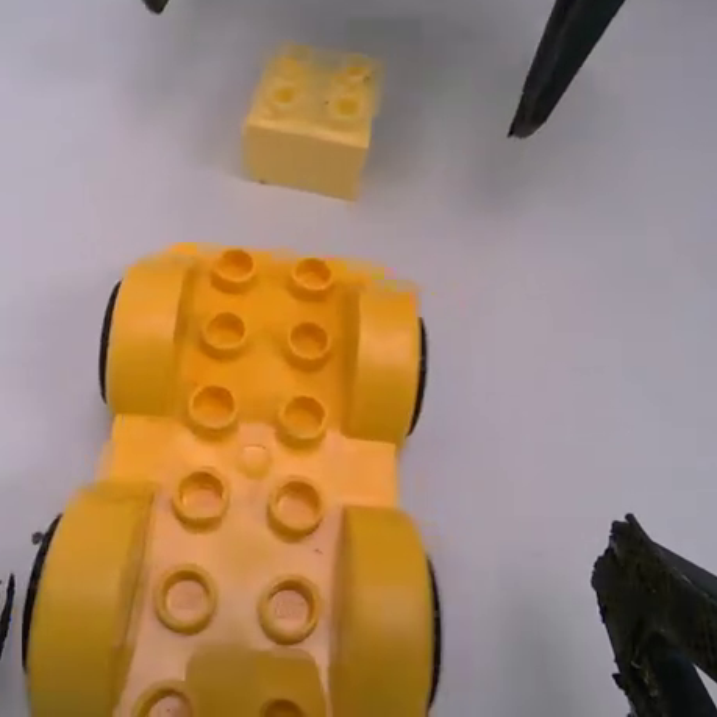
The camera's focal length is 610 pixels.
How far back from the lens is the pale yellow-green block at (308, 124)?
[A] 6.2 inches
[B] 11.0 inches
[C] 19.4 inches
[A]
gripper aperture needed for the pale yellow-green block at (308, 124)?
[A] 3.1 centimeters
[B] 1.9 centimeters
[A]
